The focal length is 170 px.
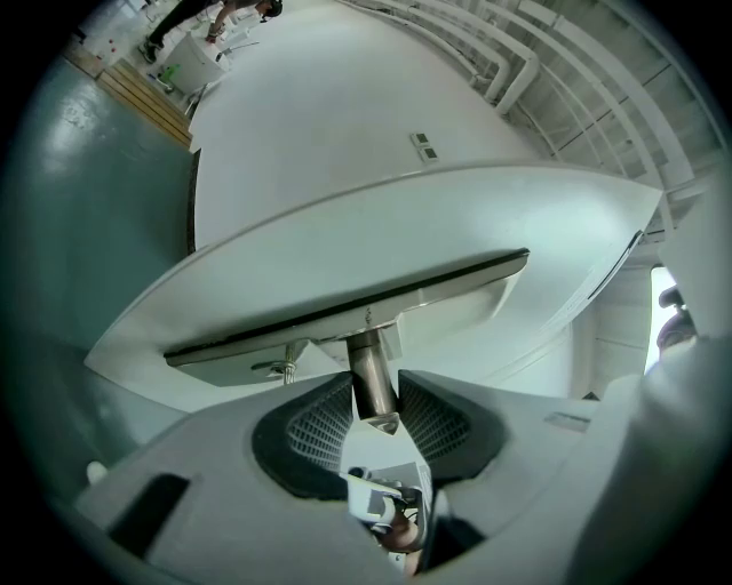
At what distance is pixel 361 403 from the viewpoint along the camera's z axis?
108mm

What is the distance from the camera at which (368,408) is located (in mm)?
106

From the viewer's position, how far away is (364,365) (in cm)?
11.3

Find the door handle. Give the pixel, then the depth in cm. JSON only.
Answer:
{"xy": [370, 363], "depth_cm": 11.4}

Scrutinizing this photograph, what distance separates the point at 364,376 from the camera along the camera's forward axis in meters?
0.111
